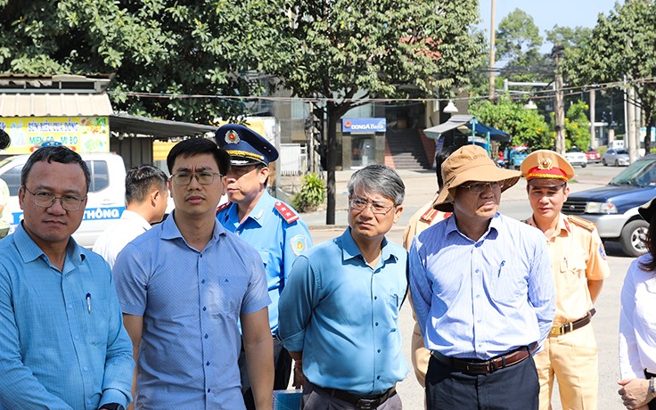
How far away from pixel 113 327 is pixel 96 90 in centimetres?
1554

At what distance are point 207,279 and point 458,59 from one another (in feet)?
90.9

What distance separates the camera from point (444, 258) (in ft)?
12.8

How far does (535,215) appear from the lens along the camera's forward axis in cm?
512

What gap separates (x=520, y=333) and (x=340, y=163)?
47.0m

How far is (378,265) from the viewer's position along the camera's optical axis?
393 centimetres

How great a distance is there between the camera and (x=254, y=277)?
3.65 m

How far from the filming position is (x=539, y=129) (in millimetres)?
52043

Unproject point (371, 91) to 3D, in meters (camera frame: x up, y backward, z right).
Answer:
(3.22, -25.95, 1.21)

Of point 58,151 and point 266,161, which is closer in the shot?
point 58,151

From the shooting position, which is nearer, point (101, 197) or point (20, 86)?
point (101, 197)

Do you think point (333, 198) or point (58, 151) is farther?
point (333, 198)

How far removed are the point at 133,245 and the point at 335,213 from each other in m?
23.6

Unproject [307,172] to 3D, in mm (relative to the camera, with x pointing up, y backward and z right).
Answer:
(1455, -40769, -909)

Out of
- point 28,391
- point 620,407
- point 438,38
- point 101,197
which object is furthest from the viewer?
point 438,38

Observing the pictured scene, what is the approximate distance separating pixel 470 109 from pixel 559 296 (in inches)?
2005

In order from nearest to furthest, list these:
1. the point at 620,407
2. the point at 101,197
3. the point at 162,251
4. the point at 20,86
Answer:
the point at 162,251 → the point at 620,407 → the point at 101,197 → the point at 20,86

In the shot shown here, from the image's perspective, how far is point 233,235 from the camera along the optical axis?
371 cm

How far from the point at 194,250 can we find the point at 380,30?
22161mm

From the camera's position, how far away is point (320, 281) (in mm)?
3859

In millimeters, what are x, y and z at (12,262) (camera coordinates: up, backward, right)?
(-189, -2936, -1037)

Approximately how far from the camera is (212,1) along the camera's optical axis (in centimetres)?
1821

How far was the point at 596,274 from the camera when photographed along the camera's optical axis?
5201 mm
